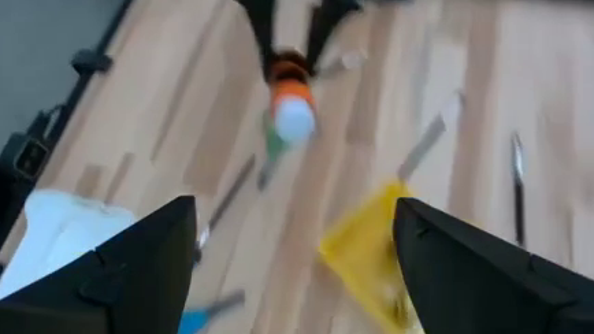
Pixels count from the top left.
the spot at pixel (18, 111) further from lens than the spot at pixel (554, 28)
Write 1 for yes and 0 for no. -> 1
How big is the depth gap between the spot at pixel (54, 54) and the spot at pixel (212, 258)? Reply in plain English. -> With the spot at pixel (212, 258) set to zero depth, the spot at pixel (54, 54) sits at 112.4cm.
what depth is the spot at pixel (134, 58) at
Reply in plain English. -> The picture puts the spot at pixel (134, 58) at a depth of 61.5cm.
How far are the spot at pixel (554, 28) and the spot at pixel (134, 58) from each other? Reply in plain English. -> Measured point to point, the spot at pixel (554, 28) and the spot at pixel (134, 58) are 58.5cm apart.
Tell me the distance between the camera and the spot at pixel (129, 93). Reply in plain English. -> The distance between the lens and the spot at pixel (129, 93) is 59.2cm.
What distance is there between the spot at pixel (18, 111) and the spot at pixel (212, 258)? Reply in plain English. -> The Euclidean distance from the spot at pixel (18, 111) to the spot at pixel (212, 258) measures 141.9cm.
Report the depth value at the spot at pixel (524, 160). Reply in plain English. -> Seen from the camera, the spot at pixel (524, 160) lies at a depth of 54.9cm.
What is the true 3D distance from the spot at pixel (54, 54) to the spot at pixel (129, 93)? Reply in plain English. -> Measured point to point, the spot at pixel (54, 54) and the spot at pixel (129, 93) are 130.7cm apart.
